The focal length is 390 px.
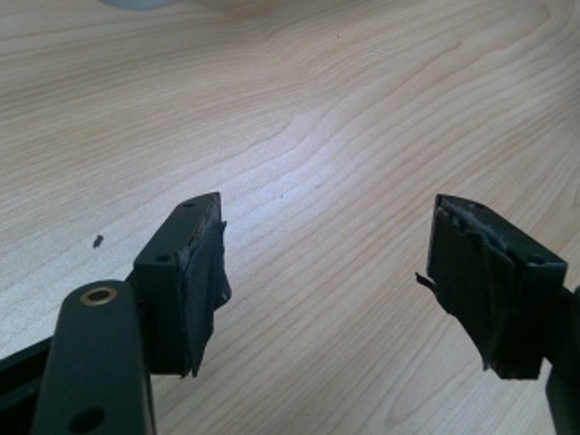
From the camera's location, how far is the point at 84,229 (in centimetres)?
14.3

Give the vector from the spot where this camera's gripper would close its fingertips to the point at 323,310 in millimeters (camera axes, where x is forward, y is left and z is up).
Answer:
(51, -4, -36)

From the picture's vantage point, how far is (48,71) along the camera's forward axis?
0.162m

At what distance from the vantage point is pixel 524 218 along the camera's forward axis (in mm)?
224

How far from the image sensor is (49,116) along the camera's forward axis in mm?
155

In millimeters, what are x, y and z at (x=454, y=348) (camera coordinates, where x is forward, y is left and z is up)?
(176, -74, -59)

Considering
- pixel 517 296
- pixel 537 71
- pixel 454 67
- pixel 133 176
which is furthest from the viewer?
pixel 537 71

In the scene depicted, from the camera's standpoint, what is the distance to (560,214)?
23.6 centimetres

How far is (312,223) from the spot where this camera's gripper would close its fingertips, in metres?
0.064

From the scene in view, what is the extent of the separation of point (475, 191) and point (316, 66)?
112 mm

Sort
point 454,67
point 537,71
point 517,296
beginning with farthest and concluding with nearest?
point 537,71
point 454,67
point 517,296

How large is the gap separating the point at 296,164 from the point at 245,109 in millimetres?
36

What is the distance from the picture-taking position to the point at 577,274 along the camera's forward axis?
221mm

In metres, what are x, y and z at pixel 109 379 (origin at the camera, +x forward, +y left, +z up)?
(0.051, 0.024, -0.021)

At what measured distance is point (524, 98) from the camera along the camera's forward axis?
26.9 centimetres

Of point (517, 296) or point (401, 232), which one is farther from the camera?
point (401, 232)

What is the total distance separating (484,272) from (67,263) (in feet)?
0.429

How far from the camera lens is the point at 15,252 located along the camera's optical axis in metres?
0.133

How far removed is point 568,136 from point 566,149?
13 mm

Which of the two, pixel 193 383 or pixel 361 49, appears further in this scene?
pixel 361 49

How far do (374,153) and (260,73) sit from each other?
0.233ft

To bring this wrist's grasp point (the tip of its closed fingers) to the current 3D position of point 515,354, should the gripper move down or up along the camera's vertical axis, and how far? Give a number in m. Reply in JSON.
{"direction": "down", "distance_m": 0.024}

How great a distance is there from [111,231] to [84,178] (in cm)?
2.4

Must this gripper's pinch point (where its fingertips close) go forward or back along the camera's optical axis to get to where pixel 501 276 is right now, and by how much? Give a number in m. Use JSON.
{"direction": "back", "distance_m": 0.039}

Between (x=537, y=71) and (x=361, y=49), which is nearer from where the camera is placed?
(x=361, y=49)

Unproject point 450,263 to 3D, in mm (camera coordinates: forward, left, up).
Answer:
(91, -37, -11)

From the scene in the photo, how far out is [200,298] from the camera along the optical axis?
8.3 centimetres
